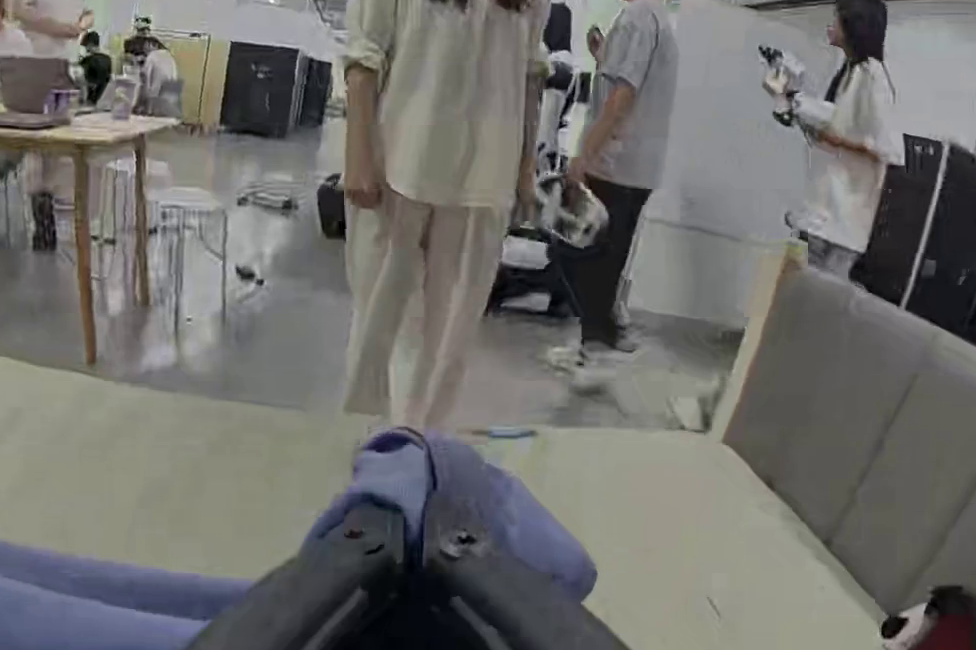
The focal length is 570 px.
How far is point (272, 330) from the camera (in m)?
2.157
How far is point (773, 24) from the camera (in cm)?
243.9
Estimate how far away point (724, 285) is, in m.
2.850
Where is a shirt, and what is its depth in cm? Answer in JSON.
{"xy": [454, 69], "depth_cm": 112.6}
